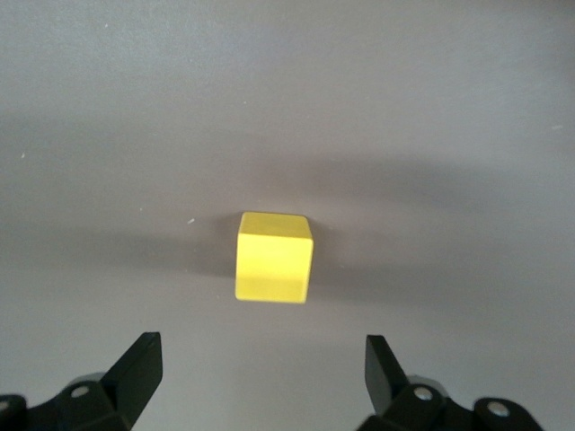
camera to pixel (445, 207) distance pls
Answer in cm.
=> 27.3
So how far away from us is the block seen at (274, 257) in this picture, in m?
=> 0.229
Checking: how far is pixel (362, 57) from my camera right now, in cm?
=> 23.7
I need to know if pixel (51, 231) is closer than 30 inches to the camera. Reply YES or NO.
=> YES.
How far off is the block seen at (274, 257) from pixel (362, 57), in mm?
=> 149
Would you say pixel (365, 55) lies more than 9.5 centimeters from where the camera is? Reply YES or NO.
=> YES.
